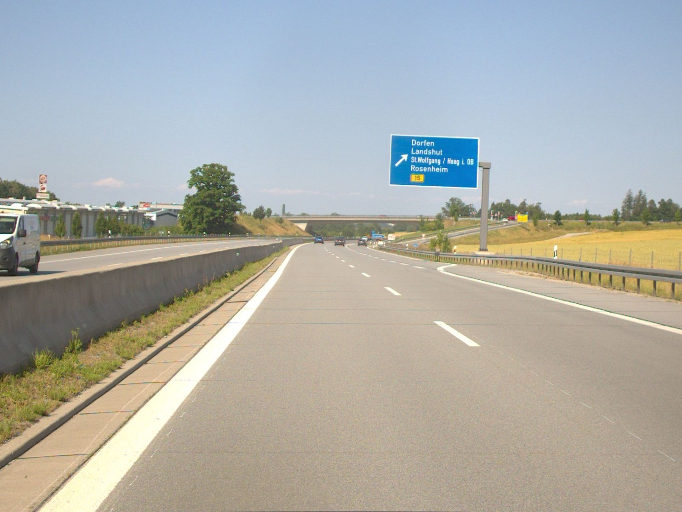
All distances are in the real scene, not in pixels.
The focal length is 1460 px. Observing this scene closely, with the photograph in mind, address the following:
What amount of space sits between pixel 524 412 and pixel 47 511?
5.54 metres

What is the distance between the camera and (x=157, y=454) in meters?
10.1

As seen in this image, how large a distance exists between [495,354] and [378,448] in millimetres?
8620

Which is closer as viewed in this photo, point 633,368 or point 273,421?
point 273,421

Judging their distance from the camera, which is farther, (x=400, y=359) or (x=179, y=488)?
(x=400, y=359)

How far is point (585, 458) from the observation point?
33.0 ft

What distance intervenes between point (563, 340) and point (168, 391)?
8629 mm

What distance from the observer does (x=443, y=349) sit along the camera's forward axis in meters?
19.4

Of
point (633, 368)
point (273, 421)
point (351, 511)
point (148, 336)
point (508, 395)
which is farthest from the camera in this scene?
point (148, 336)

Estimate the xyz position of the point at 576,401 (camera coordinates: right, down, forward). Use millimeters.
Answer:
(2193, 1347, 13606)

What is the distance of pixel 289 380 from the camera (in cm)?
1527

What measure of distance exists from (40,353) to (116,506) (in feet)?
23.9

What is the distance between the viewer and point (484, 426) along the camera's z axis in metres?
11.8

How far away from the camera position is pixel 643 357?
1861cm

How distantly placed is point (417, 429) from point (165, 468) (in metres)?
2.63

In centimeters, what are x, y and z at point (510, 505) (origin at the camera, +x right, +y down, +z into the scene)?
(96, 141, 833)

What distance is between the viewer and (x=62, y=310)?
1724cm

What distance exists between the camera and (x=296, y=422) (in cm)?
1197

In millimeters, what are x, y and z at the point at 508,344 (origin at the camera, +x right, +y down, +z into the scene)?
(2366, 1240, 20637)

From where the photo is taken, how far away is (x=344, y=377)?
1553cm

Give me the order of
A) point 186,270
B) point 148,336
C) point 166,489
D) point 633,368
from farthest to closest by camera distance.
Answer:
point 186,270
point 148,336
point 633,368
point 166,489

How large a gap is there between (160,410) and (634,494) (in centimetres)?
512

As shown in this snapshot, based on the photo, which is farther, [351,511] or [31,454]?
[31,454]
